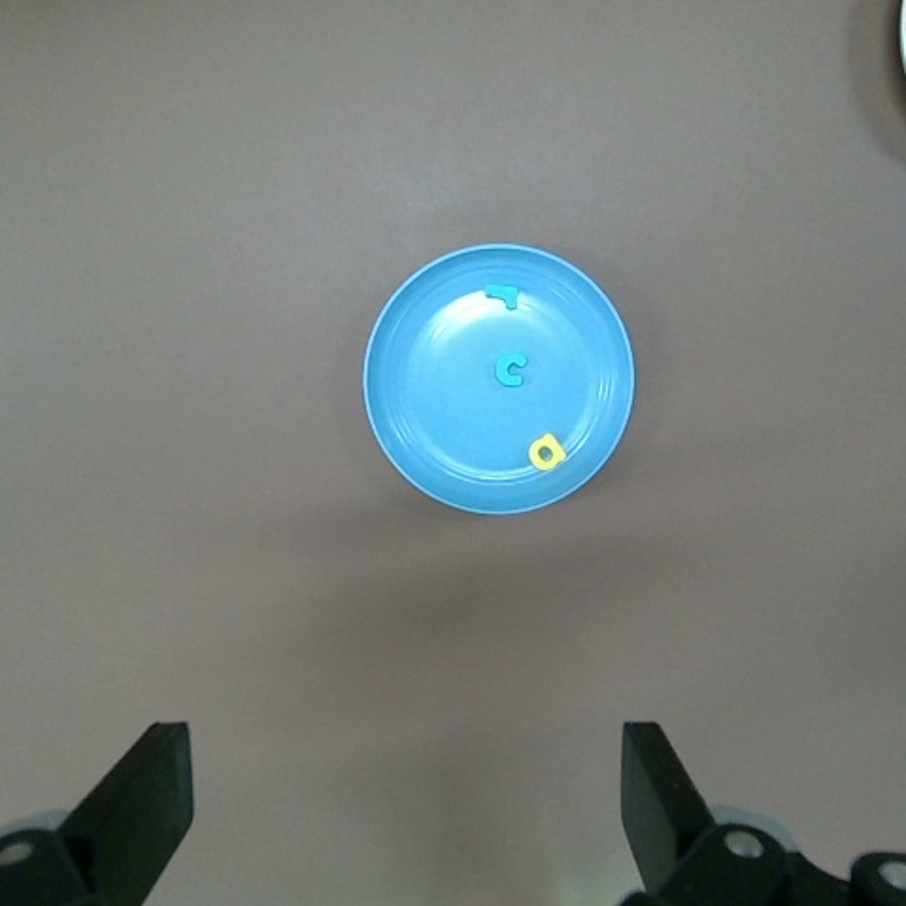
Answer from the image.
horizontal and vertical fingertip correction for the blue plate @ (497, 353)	41 millimeters to the right and 108 millimeters up
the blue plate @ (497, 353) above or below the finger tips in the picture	above
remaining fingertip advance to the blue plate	396 millimeters
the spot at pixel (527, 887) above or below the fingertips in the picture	below
